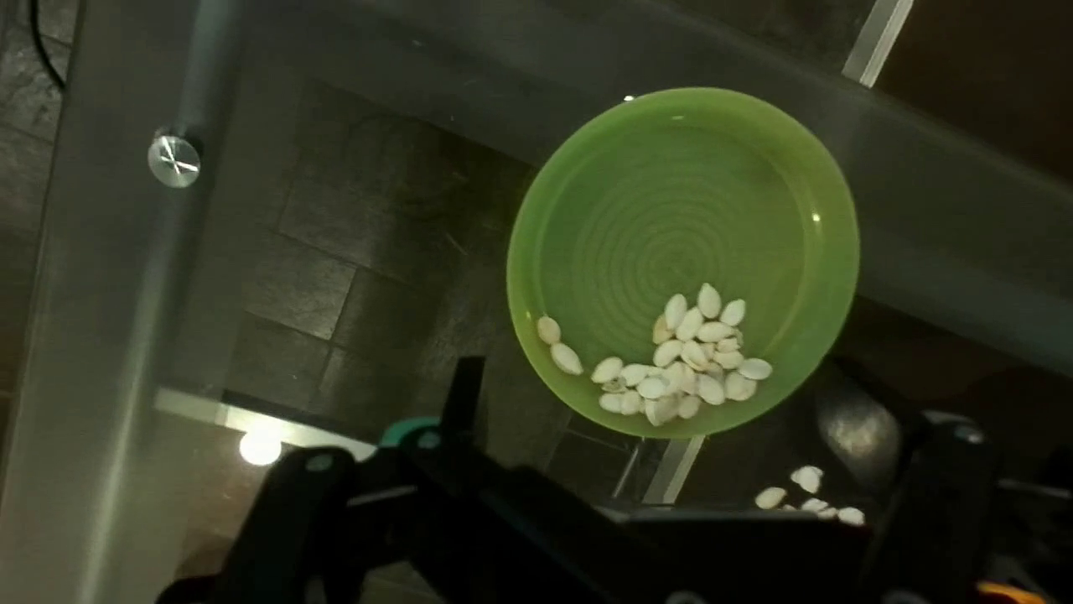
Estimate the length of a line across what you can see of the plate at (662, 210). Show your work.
Physical size ≈ 18.9 cm
Opposite edges: (581, 415), (783, 112)
Size in the image = √((783 − 581)² + (415 − 112)²) = 364 px
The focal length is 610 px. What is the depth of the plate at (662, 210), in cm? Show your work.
Depth = focal length × physical size / size in the image = 610 × 18.9 / 364 = 31.7 cm
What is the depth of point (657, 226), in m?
0.332
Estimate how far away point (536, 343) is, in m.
0.339
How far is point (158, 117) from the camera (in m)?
0.305
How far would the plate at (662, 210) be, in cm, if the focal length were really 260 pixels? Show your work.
Depth = focal length × physical size / size in the image = 260 × 18.9 / 364 = 13.5 cm
